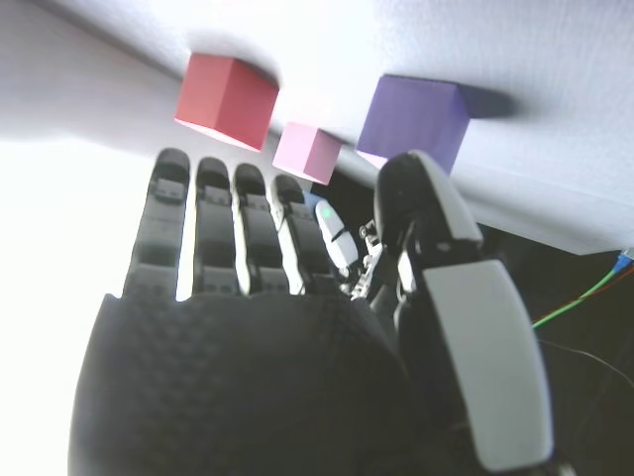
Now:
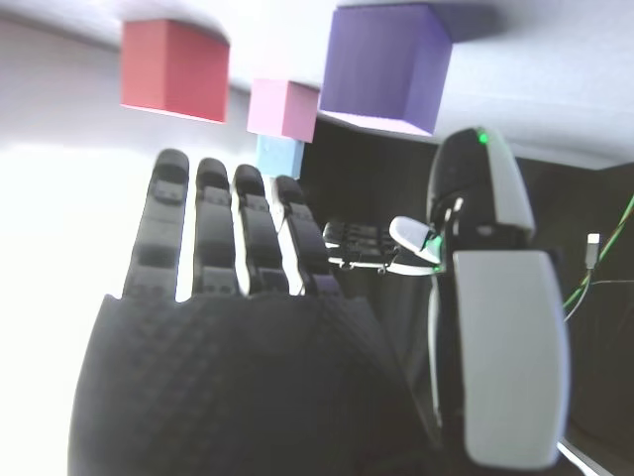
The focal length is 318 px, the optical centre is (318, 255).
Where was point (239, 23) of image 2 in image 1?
[295, 72]
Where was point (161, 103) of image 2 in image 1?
[212, 124]
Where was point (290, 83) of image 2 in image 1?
[319, 130]
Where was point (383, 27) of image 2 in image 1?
[419, 96]
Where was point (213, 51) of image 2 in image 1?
[265, 91]
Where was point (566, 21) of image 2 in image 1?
[562, 115]
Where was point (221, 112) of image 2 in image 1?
[260, 141]
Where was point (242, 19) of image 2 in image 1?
[299, 69]
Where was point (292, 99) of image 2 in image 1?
[318, 144]
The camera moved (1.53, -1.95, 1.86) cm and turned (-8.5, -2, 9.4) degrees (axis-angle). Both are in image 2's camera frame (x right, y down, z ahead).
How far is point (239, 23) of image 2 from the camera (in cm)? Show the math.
Match in image 1: (295, 72)
Lens distortion: too large to triangulate
Depth ≈ 19.0 cm
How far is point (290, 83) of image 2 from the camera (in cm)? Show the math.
Match in image 1: (319, 130)
Lens distortion: small
With the camera's turn undone = (319, 130) rotated by (8.5, 2, -9.4) degrees = (305, 73)
Disparity in x = 305 - 290 = 15 px
Pixels from centre = 305 - 318 = -13 px
Depth = (focal length × move right - pixels from centre × move ahead) / disparity = (318 × 1.53 - (-13) × 1.86) / 15 = (486.54 - (-24.18)) / 15 = 510.72 / 15 = 34.0 cm
